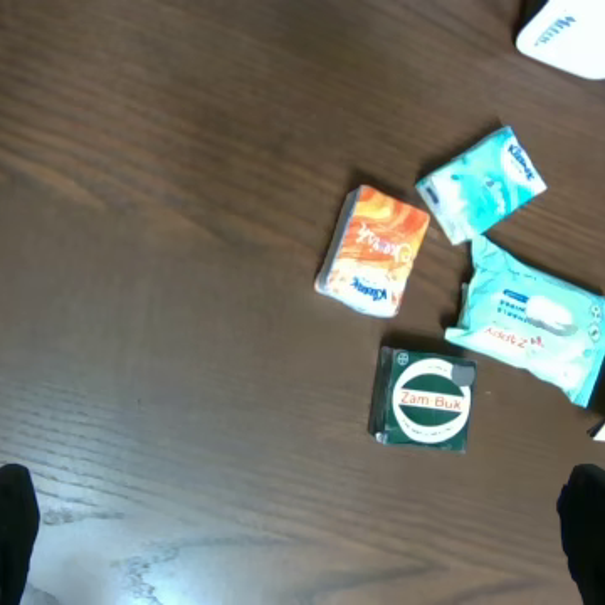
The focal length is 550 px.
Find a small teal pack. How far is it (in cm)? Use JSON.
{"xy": [474, 192], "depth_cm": 36.7}
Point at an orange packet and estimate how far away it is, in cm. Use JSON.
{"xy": [380, 232], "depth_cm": 35.1}
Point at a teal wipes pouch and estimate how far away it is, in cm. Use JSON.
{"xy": [536, 321], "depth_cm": 37.0}
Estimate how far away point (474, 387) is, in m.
0.395
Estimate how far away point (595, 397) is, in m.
0.418
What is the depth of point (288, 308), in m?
0.366
